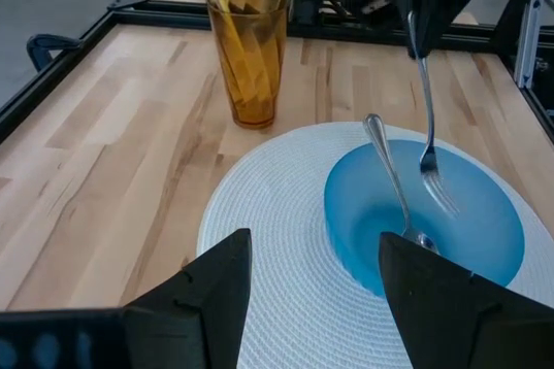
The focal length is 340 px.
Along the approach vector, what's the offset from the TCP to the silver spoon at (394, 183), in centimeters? roughly 23.9 centimetres
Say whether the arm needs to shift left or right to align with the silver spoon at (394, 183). right
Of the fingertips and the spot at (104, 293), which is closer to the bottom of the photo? the spot at (104, 293)
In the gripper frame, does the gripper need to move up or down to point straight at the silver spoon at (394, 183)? down
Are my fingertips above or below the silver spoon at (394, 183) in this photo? below
